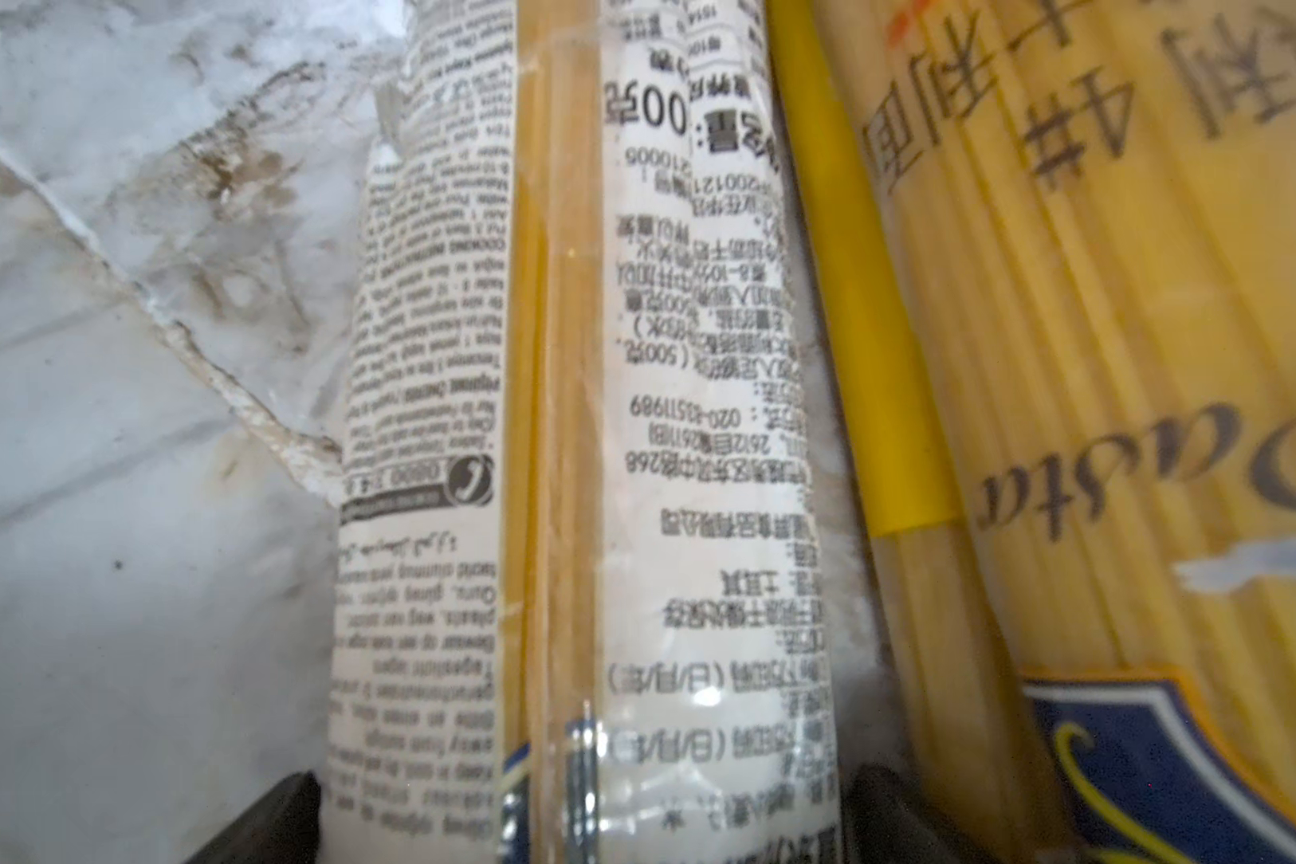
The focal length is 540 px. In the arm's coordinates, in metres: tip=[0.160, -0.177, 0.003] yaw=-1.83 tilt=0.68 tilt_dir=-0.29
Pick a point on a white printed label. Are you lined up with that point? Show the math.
White printed label: pixel (721, 791)
Spot straight below the gripper: (587, 812)
Offset right in the image ~ 0.017 m
Offset up in the image ~ 0.011 m
Image right, in the arm's axes = (cos(yaw), sin(yaw)) = (cos(-1.83), sin(-1.83)) = (-0.256, -0.967)
Image up, in the arm's axes = (-sin(yaw), cos(yaw)) = (0.967, -0.256)
Move = offset right * image right + offset up * image up = 0.017 * (-0.256, -0.967) + 0.011 * (0.967, -0.256) = (0.006, -0.019) m
New position = tip + move = (0.160, -0.177) + (0.006, -0.019) = (0.166, -0.196) m
Distance to move = sqrt(0.006**2 + (-0.019)**2) = 0.01992 m
Lined up (within 0.02 m)? 0.01992 < 0.02, so yes
